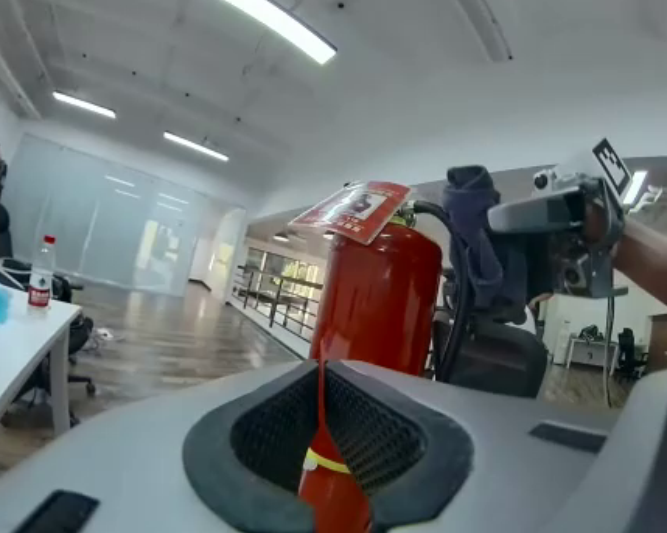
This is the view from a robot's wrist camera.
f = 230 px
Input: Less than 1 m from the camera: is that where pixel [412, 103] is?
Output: No
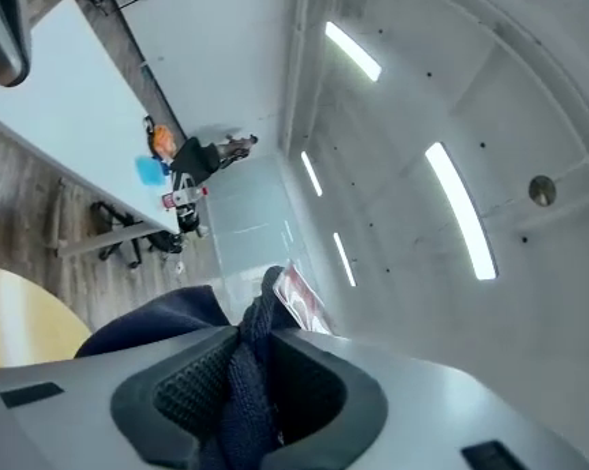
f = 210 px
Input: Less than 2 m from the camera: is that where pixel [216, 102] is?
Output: No
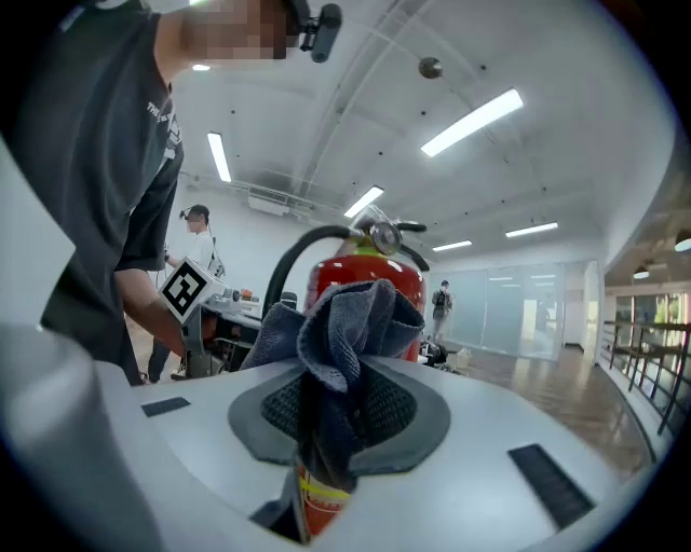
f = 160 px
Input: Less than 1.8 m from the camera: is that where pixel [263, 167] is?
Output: No
